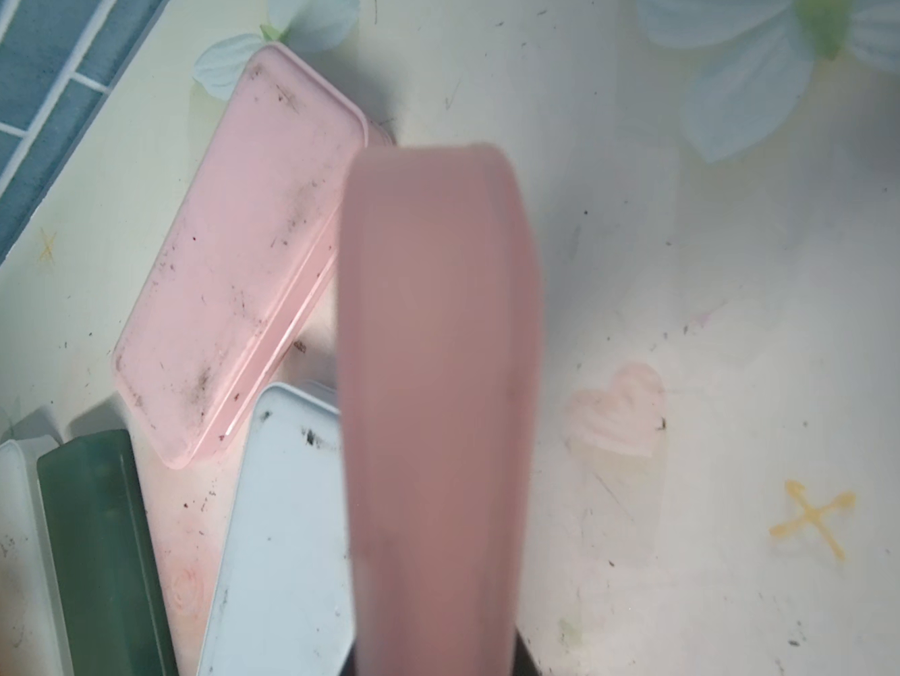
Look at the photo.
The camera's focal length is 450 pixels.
The longest measurement of the pink pencil case is around 7.9 inches.
The pink pencil case is at a depth of 8.8 inches.
